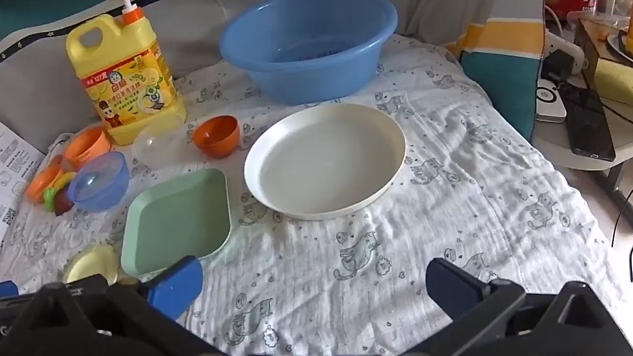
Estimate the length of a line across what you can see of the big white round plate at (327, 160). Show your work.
Actual size: about 19.1 cm
Edge pixels: (248, 187), (404, 135)
Apparent size = sqrt((404 - 248)^2 + (187 - 135)^2) = 164 px
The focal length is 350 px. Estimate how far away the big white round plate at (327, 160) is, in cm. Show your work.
Distance from the camera = focal length * actual size / apparent size = 350 * 19.1 / 164 = 40.8 cm
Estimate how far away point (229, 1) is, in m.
0.591
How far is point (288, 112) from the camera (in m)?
0.497
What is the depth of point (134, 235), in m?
0.389
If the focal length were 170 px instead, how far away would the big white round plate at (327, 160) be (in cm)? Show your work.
Distance from the camera = focal length * actual size / apparent size = 170 * 19.1 / 164 = 19.8 cm
